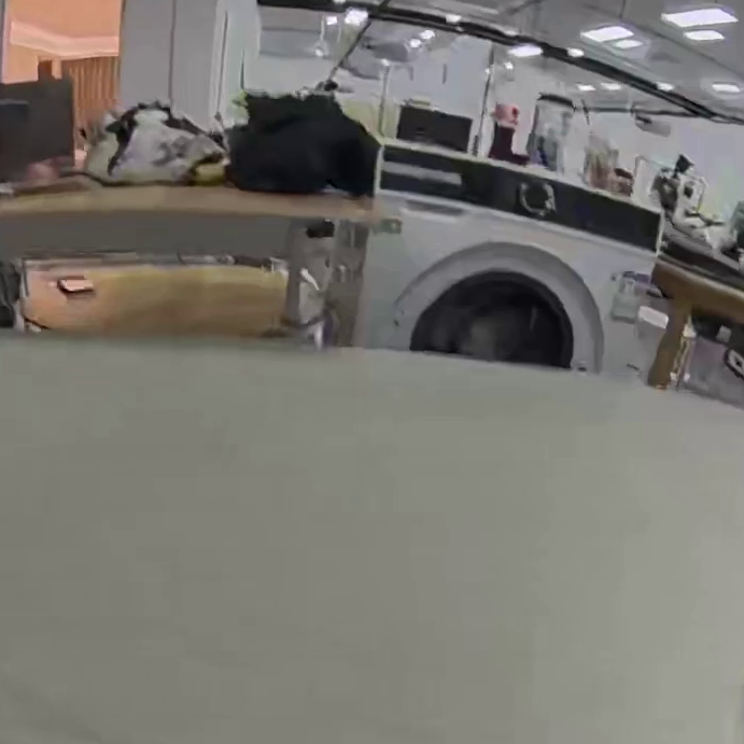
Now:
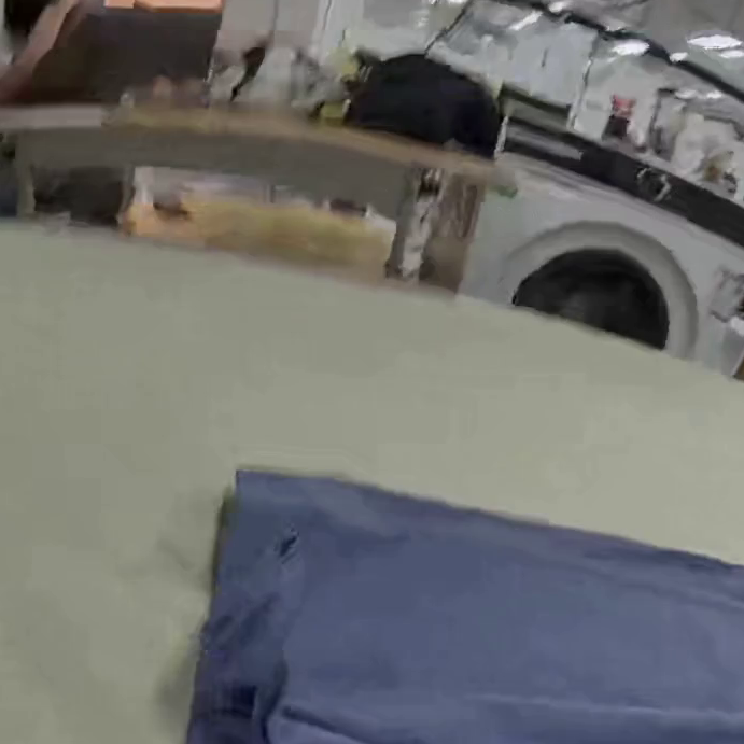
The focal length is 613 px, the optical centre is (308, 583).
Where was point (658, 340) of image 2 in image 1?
[565, 355]
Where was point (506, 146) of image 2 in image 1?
[384, 183]
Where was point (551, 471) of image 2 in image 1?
[420, 533]
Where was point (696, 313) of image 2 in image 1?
[599, 320]
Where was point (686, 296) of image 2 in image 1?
[587, 304]
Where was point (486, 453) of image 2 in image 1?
[349, 527]
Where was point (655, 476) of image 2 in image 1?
[538, 515]
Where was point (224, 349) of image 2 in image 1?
[93, 454]
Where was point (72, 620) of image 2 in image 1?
out of view
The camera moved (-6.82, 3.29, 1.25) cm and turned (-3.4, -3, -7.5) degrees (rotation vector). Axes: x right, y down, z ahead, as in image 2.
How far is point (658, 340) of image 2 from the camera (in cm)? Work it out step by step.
Same point in image 1: (565, 355)
Lens distortion: too large to triangulate
Depth by eye ≈ 107.8 cm
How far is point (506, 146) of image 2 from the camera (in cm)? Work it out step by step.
Same point in image 1: (384, 183)
Lens distortion: too large to triangulate
Depth by eye ≈ 84.7 cm
